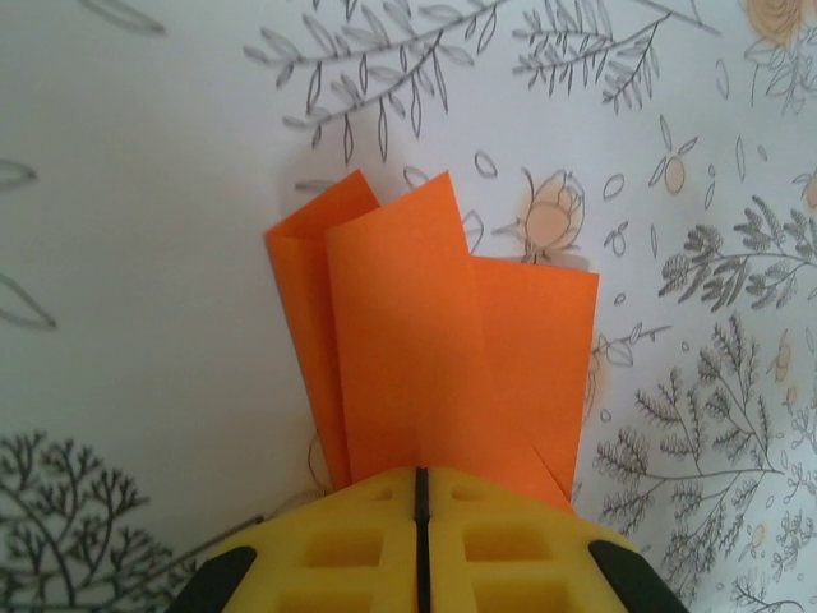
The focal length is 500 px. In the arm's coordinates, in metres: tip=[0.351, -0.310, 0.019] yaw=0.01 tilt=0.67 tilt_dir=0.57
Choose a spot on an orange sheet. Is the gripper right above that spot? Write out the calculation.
Orange sheet: pixel (443, 356)
Where the gripper would land: (414, 483)
Gap right in the picture ≈ 0.002 m
Gap up in the picture ≈ 0.026 m
Picture right, in the arm's axes = (cos(yaw), sin(yaw)) = (cos(0.01), sin(0.01)) = (1.000, 0.010)
Picture up, in the arm's axes = (-sin(yaw), cos(yaw)) = (-0.010, 1.000)
Move = gap right · picture right + gap up · picture up = 0.002 · (1.000, 0.010) + 0.026 · (-0.010, 1.000) = (0.002, 0.026) m
New position = tip + move = (0.351, -0.310) + (0.002, 0.026) = (0.353, -0.284) m
Length of the move = √(0.002² + 0.026²) = 0.026 m
Lined up (within 0.02 m)? 0.026 ≥ 0.02, so no
